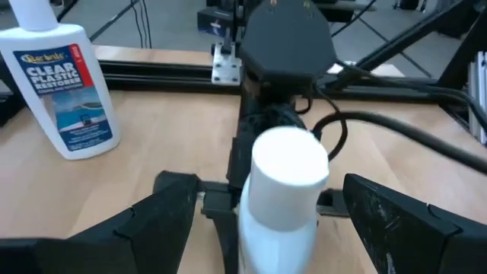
> If objects in the photo were listed from top to bottom, which of the workstation or the small white blue-labelled bottle at (48, 52) would come later?
the workstation
> Which half of the photo would a careless crop have to discard to lose the workstation, right or left?
left
> With x growing to the right, is centre_x minus the small white blue-labelled bottle at (48, 52)'s x less than zero?
no
